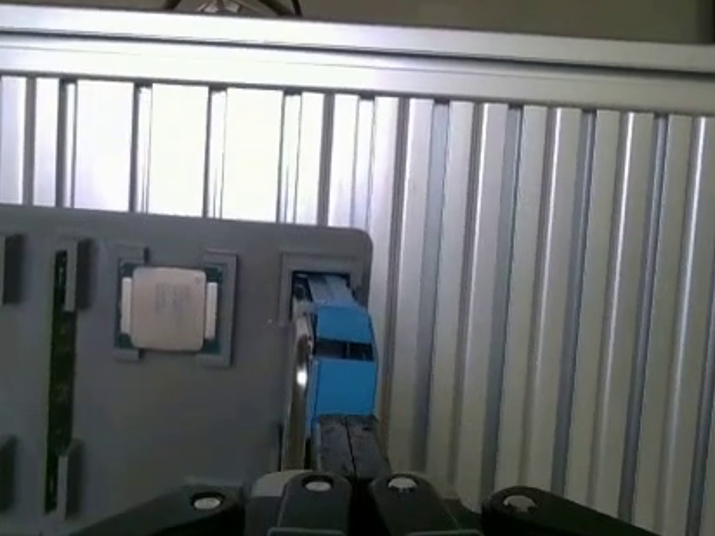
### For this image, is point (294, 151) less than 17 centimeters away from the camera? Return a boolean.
false

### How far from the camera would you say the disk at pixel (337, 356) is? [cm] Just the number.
21.8

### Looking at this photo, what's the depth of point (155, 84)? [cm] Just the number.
34.9

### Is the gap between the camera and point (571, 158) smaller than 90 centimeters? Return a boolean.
true

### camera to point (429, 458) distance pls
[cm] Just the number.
38.7

